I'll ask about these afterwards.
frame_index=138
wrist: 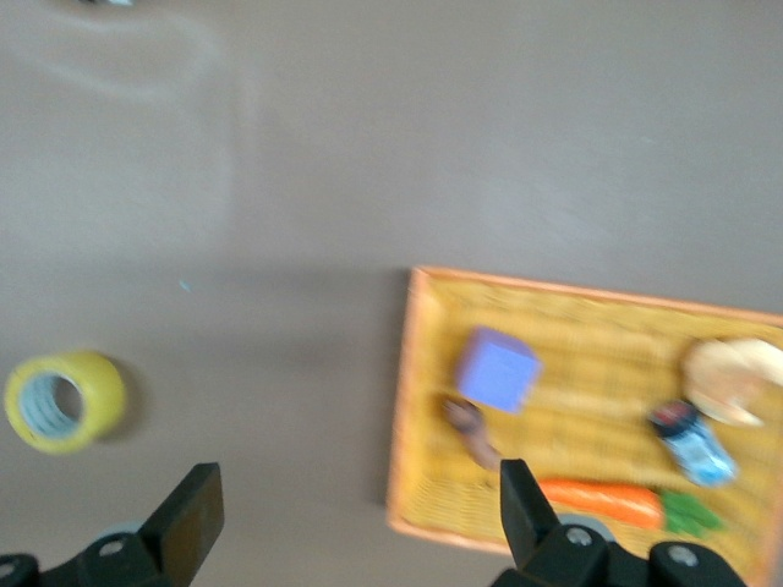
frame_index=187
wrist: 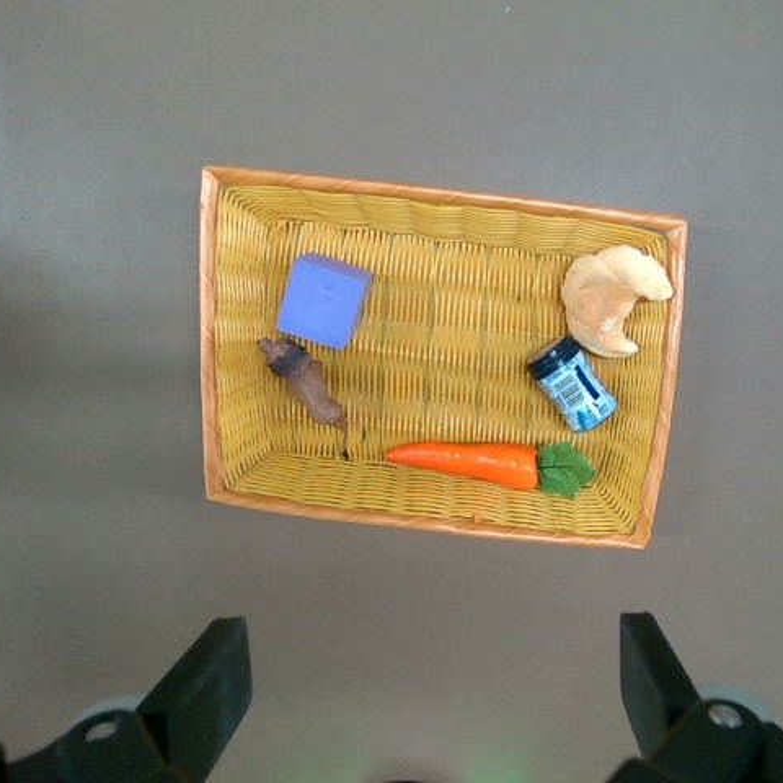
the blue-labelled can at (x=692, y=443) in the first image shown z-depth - 479 millimeters
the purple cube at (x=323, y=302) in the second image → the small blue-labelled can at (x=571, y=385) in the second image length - 216 millimeters
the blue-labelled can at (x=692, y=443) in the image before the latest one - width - 45 millimeters
